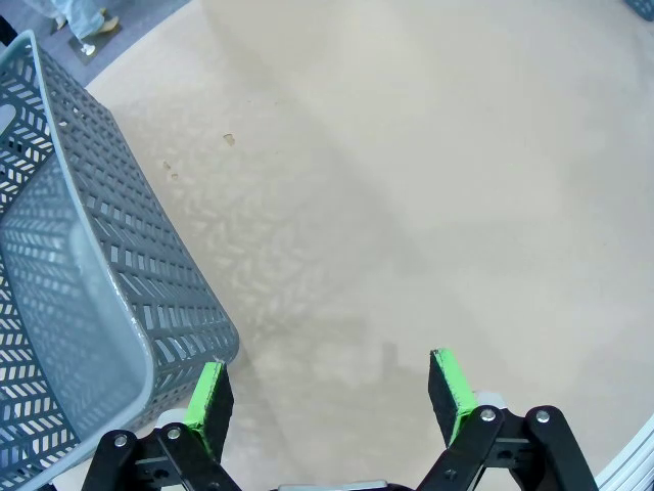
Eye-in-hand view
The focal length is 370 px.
(1) How much distance separates the camera from the spot at 34,414 in centimetres? Roughly is fine. Answer in JSON.
Solution: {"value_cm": 23}
(2) How far is the spot at 260,130 from me, looking through this camera in centimetres? Roughly is fine. Answer in JSON.
Solution: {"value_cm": 28}
(3) So how far away from us is the spot at 381,263 in this picture in centimetres? Roughly is fine. Answer in JSON.
Solution: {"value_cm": 25}
(4) Can you tell me which is farther away, the spot at 73,289 or the spot at 613,355? Answer in JSON.
Solution: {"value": "spot at 73,289"}
(5) Estimate, in the real 3D scene, the distance from the spot at 613,355 to the spot at 564,288. (Unit: centimetres) Roughly is fine. Answer in JSON.
Solution: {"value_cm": 7}
(6) How far is the spot at 239,443 from me, looking through this camera in centimetres? Roughly is fine. Answer in JSON.
Solution: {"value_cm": 24}
(7) Estimate the camera's range to the spot at 564,288. (Unit: centimetres) Roughly is fine. Answer in JSON.
Solution: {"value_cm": 23}
(8) Give an estimate of the distance between the spot at 260,130 and the spot at 34,414. (Unit: centimetres) Roughly is fine. Answer in JSON.
Solution: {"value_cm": 32}
